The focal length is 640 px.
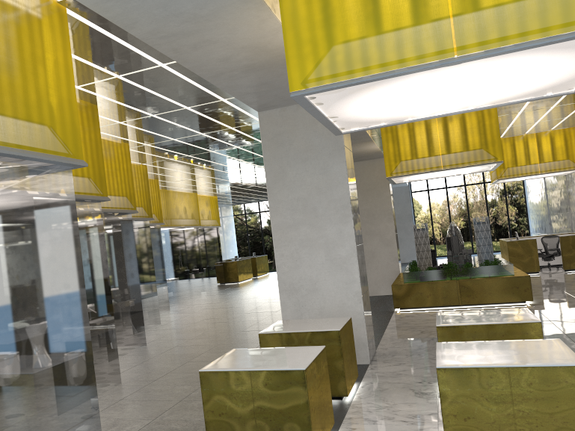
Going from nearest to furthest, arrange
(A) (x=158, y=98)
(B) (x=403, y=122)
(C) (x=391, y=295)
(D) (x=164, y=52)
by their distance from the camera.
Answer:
(D) (x=164, y=52)
(B) (x=403, y=122)
(A) (x=158, y=98)
(C) (x=391, y=295)

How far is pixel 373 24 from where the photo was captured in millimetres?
6882

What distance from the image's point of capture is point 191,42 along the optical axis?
28.1ft

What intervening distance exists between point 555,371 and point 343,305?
6.64 meters

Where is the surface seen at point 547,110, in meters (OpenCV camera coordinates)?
(8.15, -3.39, 24.42)

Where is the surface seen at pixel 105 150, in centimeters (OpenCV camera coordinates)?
(-474, -178, 1665)

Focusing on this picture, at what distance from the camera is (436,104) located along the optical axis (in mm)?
9132

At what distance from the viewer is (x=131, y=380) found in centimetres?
1306

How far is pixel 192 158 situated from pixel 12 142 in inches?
670

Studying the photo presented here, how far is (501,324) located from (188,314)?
1739cm

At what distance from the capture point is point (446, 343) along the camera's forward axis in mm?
8688

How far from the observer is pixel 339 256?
13.6 meters

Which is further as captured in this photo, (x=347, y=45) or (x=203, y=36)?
(x=203, y=36)

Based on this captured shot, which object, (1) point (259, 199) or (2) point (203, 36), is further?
(1) point (259, 199)

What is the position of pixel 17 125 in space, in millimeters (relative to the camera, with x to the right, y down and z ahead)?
(-2839, -997, 6476)

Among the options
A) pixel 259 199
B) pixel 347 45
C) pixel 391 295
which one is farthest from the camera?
pixel 259 199

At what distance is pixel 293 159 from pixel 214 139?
652 centimetres

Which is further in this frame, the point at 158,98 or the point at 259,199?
the point at 259,199

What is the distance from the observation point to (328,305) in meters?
13.6

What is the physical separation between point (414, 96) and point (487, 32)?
167cm

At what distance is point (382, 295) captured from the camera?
1066 inches

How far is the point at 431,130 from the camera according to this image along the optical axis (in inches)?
829

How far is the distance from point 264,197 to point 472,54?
4355 centimetres
